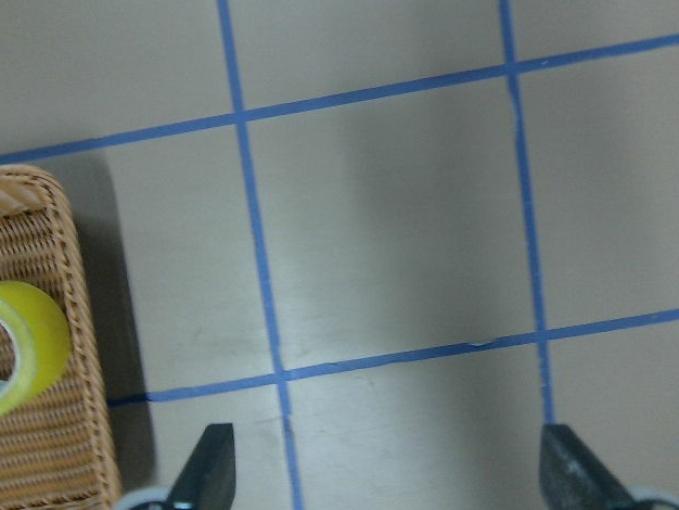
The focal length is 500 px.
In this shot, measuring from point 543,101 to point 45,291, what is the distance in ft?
1.582

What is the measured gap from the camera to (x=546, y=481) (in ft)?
0.464

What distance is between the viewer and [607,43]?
43.9cm

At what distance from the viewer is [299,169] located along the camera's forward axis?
1.496 feet

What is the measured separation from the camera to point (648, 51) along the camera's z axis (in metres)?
0.438

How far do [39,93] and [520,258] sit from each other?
46.2 cm

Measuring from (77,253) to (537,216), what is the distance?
406mm

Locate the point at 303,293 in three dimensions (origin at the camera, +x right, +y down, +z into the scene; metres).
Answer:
(-0.034, 0.036, 0.465)

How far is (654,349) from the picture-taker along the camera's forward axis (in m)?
0.459

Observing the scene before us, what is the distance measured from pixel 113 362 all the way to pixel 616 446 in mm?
480

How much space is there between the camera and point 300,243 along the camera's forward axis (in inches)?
18.16

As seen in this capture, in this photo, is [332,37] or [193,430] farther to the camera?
[193,430]

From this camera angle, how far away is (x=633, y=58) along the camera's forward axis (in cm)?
43.9

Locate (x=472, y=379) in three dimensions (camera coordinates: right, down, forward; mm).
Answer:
(124, 116, 467)

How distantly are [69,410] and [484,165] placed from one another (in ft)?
1.456

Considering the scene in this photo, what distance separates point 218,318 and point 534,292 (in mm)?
293

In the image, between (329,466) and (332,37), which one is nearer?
(332,37)

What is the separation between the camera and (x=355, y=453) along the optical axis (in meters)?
0.476

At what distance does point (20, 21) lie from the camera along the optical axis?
0.453 metres

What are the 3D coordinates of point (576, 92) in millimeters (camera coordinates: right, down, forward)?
(211, -145, 443)
